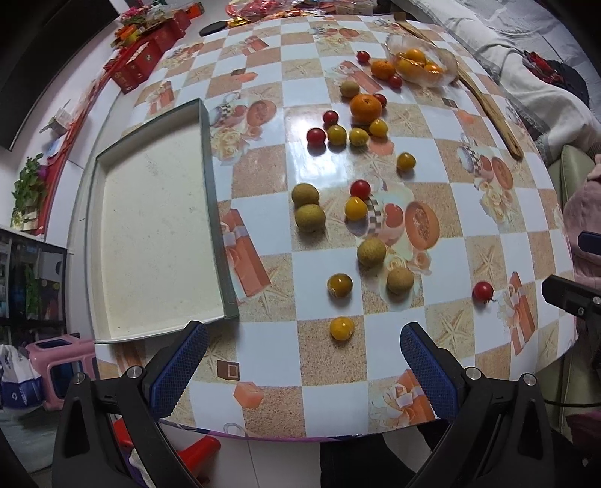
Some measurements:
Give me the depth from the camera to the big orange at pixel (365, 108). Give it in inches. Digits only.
8.8
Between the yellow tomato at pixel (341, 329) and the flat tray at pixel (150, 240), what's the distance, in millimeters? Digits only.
238
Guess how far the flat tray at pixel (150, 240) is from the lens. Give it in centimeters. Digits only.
23.8
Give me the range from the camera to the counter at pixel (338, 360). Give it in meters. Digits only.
0.203
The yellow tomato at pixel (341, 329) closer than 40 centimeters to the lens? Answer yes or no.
Yes
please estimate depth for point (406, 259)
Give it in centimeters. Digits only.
21.5
